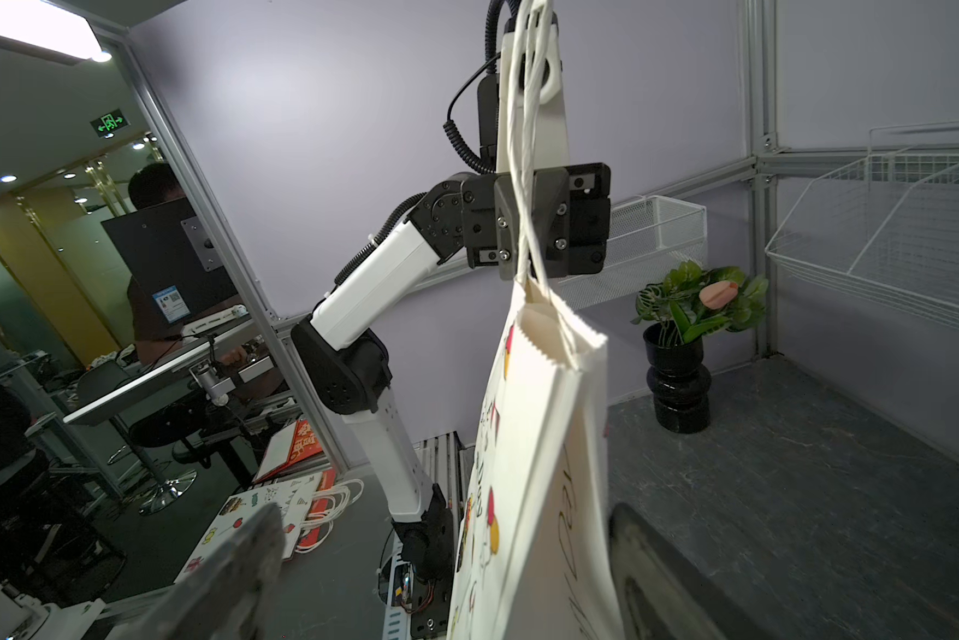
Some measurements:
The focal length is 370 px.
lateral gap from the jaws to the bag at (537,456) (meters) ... 0.019 to the right
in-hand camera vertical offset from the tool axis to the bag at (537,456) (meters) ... 0.030 up
